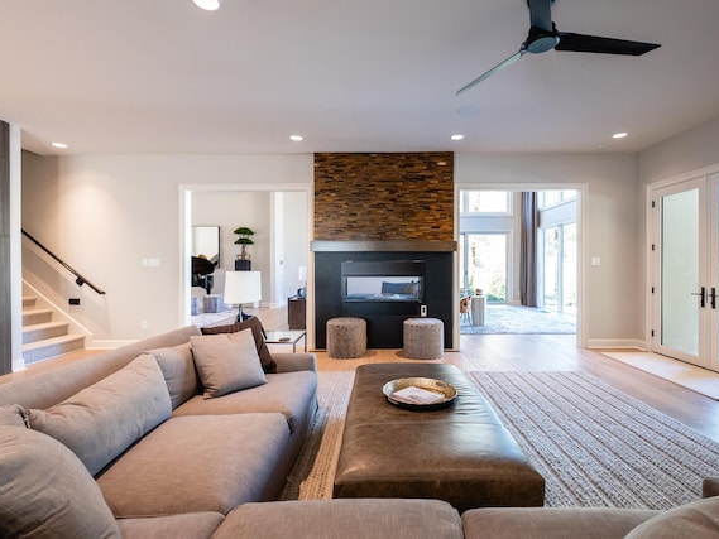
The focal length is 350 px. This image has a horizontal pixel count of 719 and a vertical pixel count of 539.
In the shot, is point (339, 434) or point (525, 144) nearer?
point (339, 434)

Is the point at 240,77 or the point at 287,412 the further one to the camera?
the point at 240,77

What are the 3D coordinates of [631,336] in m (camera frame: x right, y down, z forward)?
(3.88, 0.96, 5.03)

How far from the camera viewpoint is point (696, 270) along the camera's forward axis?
415 centimetres

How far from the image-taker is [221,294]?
923cm

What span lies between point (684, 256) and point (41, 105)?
7.36 meters

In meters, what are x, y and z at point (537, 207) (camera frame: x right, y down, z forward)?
(4.75, -1.65, 9.39)

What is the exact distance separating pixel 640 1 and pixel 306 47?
2.13m

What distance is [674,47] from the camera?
2.57m

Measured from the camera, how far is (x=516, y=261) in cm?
1010

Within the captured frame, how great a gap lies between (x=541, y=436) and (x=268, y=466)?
1.94m

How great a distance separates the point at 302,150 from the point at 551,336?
490cm

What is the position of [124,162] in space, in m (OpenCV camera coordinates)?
(-3.41, -1.56, 5.09)

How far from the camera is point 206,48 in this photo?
2.57m

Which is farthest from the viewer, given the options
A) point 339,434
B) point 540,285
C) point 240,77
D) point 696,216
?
point 540,285

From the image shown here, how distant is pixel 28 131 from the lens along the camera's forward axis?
13.6ft

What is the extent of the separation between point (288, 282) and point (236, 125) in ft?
20.6

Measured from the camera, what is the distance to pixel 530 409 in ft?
9.49

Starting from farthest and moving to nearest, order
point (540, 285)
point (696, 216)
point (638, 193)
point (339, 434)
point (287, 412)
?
point (540, 285) > point (638, 193) > point (696, 216) > point (339, 434) > point (287, 412)

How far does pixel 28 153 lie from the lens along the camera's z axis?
5063 mm

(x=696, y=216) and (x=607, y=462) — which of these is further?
(x=696, y=216)

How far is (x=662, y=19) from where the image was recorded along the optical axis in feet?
7.50

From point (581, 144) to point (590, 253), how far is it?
4.99 ft
